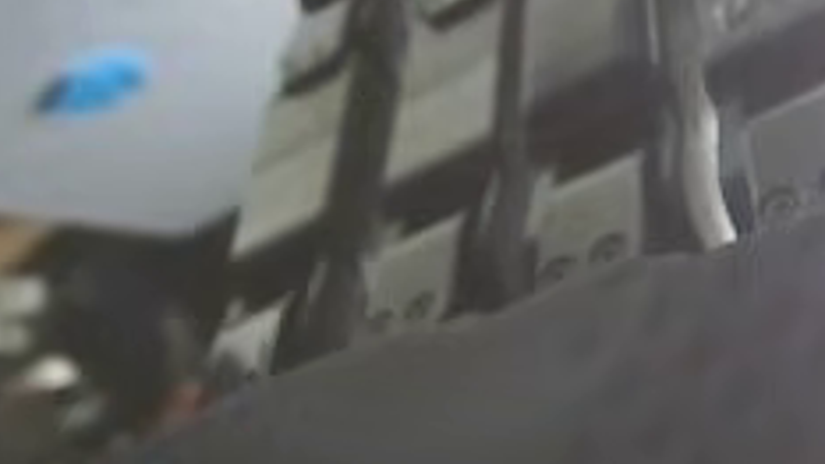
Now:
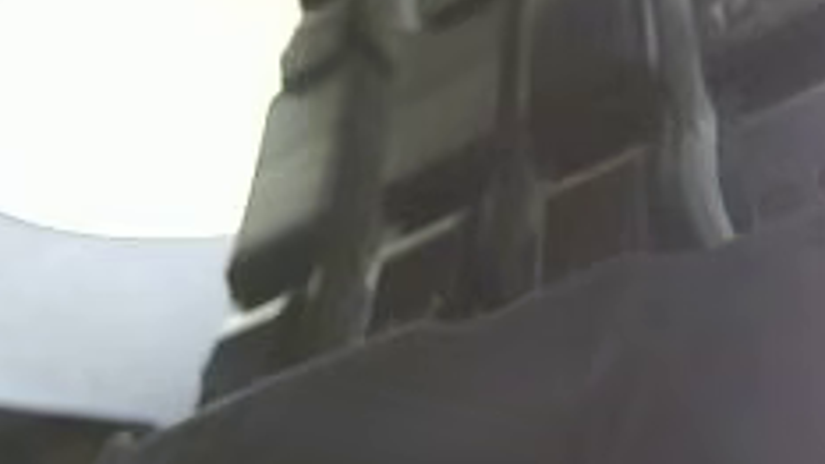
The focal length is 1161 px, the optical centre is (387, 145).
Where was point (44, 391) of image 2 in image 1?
out of view
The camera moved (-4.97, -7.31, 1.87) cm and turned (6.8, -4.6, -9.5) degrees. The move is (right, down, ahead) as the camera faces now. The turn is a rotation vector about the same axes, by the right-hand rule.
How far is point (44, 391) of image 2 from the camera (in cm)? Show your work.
Match in image 1: out of view, so can't triangulate
Depth ≈ 55.7 cm
